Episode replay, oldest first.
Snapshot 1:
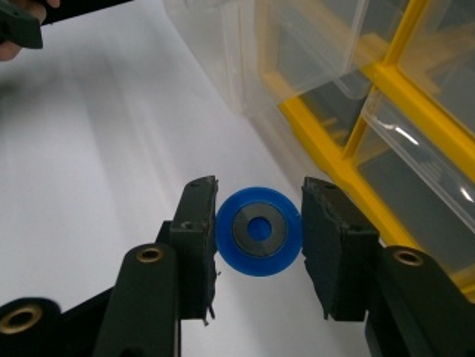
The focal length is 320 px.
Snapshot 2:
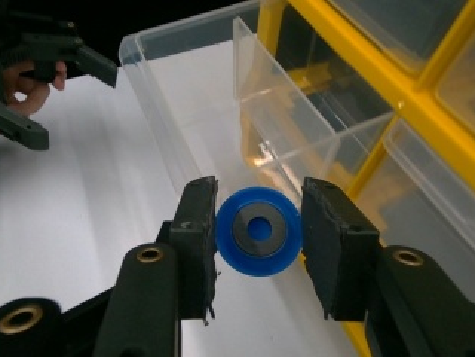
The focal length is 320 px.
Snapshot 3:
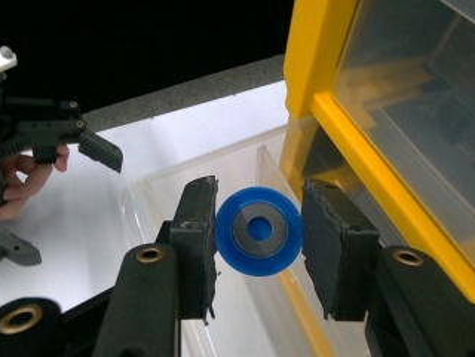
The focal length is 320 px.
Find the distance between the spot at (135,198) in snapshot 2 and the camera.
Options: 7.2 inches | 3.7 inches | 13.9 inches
13.9 inches
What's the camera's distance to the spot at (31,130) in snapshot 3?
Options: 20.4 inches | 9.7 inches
9.7 inches
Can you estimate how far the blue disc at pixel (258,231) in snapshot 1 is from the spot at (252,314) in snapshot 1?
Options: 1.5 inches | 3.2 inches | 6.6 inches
6.6 inches
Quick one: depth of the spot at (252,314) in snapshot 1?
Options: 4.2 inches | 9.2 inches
9.2 inches
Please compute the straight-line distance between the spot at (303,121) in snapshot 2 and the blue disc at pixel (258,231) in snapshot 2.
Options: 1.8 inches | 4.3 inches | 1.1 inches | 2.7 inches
4.3 inches
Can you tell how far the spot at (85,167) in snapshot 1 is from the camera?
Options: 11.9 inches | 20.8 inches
11.9 inches
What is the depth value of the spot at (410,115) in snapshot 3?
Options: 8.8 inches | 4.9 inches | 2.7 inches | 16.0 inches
4.9 inches
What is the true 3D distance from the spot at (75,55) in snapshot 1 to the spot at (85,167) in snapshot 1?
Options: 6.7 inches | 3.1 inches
6.7 inches
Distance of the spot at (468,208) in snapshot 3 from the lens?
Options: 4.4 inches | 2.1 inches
4.4 inches
